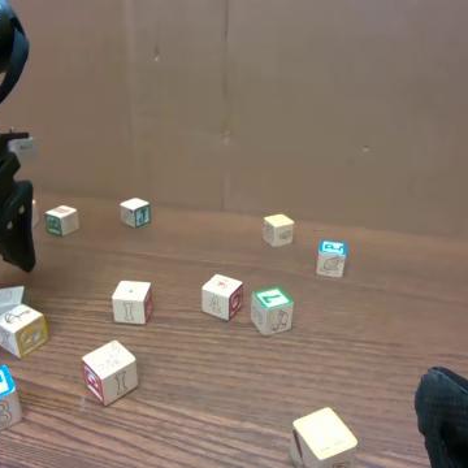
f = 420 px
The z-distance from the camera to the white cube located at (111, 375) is 307mm.
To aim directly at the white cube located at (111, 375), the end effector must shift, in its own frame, down.
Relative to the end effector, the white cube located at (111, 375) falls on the left.
